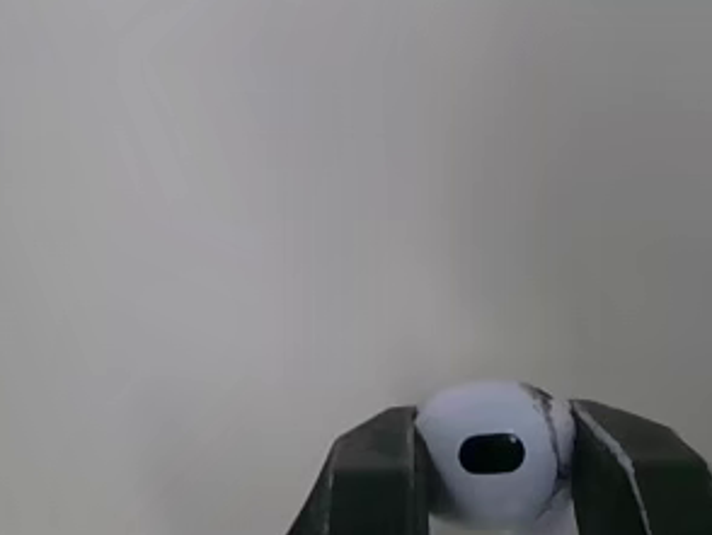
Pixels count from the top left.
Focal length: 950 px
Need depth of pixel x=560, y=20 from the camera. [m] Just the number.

0.100

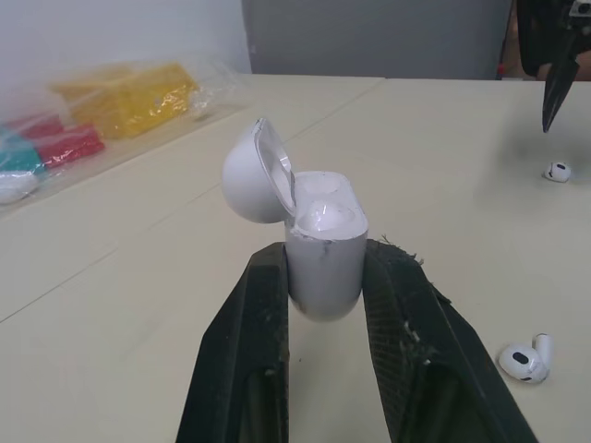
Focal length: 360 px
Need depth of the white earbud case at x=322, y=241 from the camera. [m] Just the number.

0.078

